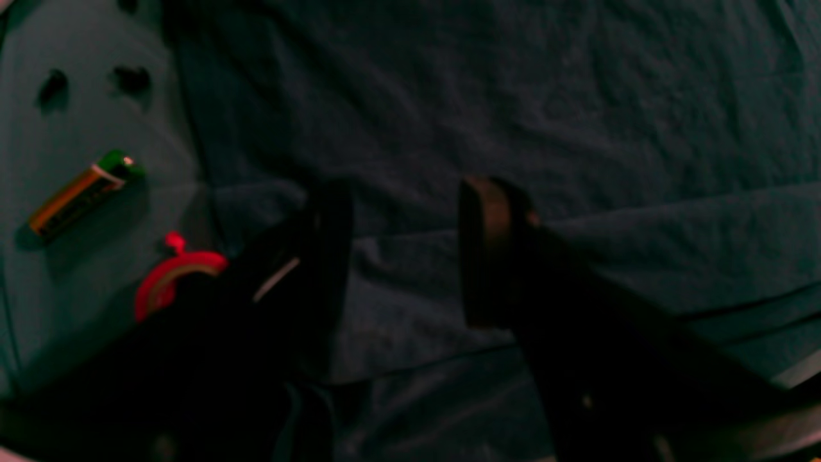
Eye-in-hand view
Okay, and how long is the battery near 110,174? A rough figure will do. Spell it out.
Five centimetres.
